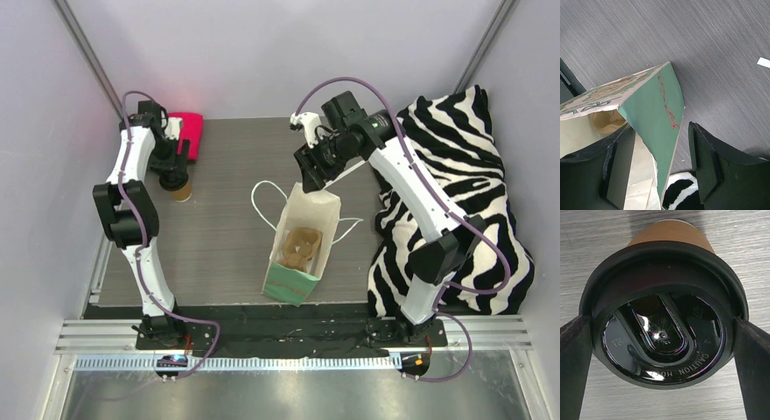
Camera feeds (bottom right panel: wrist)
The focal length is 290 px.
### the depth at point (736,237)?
Estimated at 223 millimeters.

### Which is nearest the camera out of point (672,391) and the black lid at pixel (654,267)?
The black lid at pixel (654,267), I think.

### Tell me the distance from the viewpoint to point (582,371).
Somewhere near 131 millimeters.

